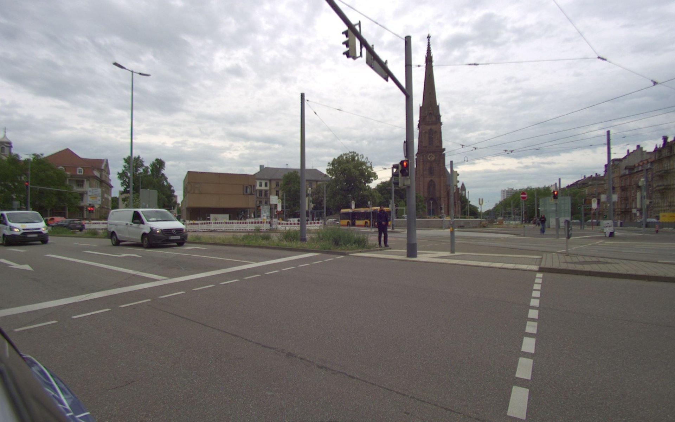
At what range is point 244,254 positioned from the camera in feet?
42.1

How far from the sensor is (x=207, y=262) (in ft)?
34.9

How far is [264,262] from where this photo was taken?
10.5m

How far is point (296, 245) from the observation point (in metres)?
14.1

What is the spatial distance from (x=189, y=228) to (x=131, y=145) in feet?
54.5

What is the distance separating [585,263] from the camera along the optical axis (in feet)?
27.8

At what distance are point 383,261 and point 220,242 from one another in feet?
33.6

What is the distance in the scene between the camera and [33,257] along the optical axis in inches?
520

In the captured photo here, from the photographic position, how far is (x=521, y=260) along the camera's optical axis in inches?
389

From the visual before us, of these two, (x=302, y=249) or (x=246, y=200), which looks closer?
(x=302, y=249)

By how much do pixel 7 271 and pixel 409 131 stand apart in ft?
40.9

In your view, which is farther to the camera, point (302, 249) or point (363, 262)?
point (302, 249)

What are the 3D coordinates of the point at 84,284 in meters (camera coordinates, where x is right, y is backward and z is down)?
(-5.33, -7.53, 1.56)

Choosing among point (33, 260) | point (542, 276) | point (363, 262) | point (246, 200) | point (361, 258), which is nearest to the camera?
point (542, 276)

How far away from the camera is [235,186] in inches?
1948

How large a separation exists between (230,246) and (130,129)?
1592 centimetres

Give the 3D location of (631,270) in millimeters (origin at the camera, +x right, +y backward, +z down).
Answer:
(6304, -7388, 1254)

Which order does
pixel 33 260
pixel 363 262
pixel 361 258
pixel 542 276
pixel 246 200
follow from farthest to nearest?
pixel 246 200
pixel 33 260
pixel 361 258
pixel 363 262
pixel 542 276

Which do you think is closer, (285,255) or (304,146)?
(285,255)

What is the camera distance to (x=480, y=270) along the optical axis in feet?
27.5

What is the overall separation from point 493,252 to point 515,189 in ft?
50.6

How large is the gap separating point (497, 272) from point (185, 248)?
12585mm

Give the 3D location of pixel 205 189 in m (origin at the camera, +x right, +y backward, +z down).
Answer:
(-17.32, -47.71, -2.69)
